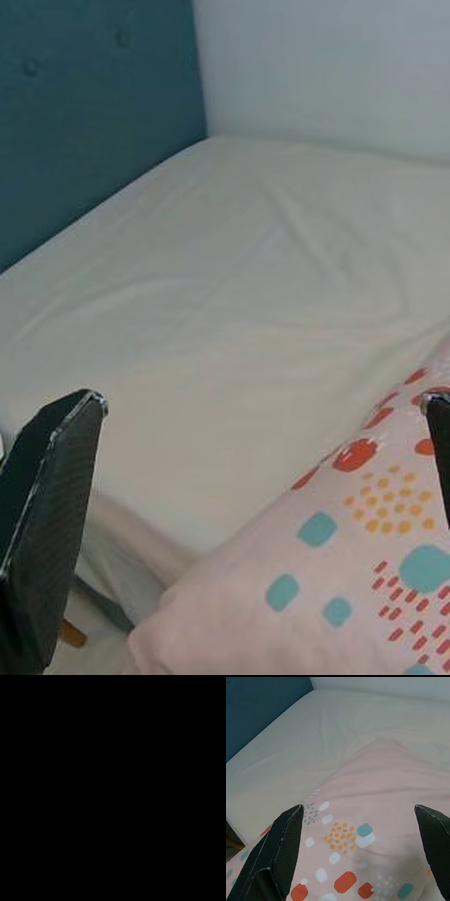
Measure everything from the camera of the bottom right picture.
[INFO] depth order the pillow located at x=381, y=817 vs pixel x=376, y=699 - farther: pixel x=376, y=699
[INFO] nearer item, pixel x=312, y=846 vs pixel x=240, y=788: pixel x=312, y=846
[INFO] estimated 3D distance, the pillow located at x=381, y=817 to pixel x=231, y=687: 984 millimetres
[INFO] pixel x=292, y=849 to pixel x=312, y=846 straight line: 231 millimetres
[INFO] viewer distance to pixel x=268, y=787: 806 millimetres
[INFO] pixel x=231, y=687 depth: 904 millimetres
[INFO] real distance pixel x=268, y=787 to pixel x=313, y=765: 209 millimetres
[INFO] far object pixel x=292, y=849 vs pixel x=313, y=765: pixel x=313, y=765
